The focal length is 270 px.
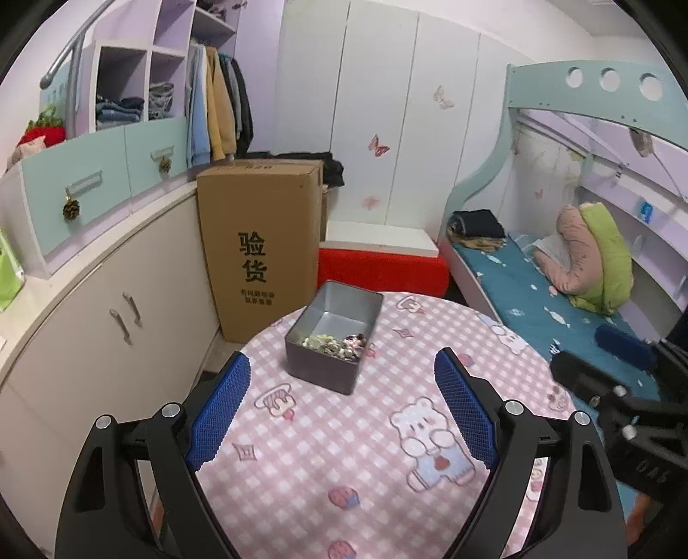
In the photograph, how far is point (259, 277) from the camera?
104.0 centimetres

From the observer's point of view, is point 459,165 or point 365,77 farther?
point 459,165

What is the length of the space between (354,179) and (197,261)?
101.2cm

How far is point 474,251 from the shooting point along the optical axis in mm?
1385

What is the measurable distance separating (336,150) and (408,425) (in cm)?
146.8

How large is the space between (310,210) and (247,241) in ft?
0.882

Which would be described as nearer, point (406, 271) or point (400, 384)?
point (400, 384)

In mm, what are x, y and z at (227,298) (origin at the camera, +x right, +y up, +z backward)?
(-498, -51, -1106)

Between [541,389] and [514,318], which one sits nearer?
[541,389]

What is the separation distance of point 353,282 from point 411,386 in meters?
1.159

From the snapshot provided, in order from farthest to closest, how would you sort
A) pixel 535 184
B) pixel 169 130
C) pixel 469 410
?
pixel 535 184
pixel 169 130
pixel 469 410

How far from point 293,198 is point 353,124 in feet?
2.653

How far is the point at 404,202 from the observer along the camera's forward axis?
1.575 meters

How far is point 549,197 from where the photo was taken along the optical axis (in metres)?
1.438

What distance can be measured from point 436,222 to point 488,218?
0.359m

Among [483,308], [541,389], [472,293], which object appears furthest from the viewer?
[472,293]

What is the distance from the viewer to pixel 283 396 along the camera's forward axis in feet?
1.027

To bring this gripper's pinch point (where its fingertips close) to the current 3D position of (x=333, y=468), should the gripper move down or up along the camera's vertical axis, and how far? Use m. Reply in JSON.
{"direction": "down", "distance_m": 0.163}

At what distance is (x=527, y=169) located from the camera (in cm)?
135.4

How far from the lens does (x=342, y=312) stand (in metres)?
0.442

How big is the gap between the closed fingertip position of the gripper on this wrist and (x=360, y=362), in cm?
16.7

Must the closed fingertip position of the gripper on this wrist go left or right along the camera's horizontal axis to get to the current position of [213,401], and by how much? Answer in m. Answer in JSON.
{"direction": "left", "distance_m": 0.044}

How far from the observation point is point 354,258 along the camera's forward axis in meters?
1.397

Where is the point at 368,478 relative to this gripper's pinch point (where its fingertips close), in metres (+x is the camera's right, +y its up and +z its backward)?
(0.032, -0.172, -0.101)

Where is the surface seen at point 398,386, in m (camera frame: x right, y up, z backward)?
(0.080, -0.136, -0.339)

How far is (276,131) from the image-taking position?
1.313 metres

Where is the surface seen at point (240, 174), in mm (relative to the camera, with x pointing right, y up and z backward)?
(-333, 375, -791)
